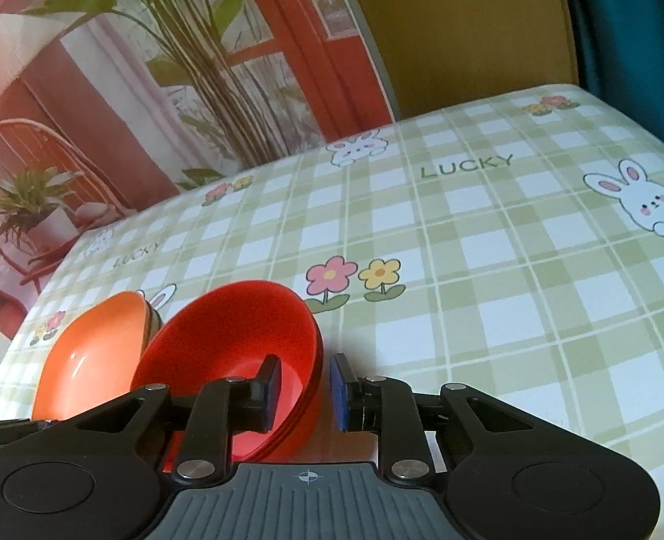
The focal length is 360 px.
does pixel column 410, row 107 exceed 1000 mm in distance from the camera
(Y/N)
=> N
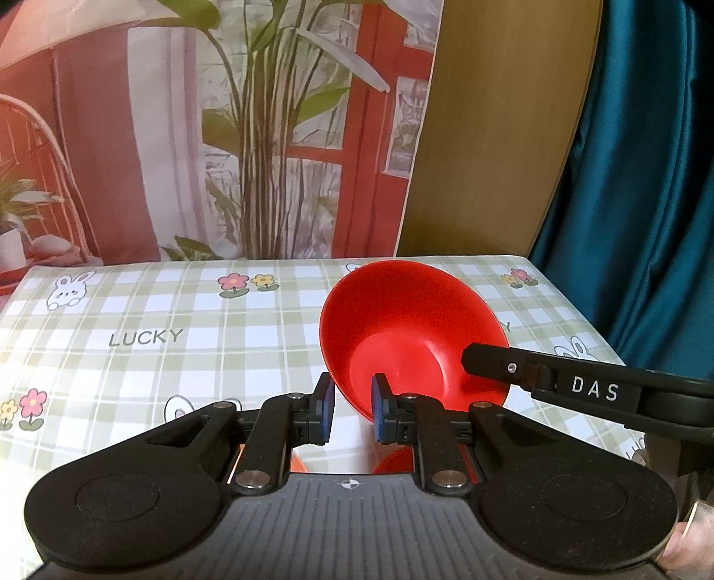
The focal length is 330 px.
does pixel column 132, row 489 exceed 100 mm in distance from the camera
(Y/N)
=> N
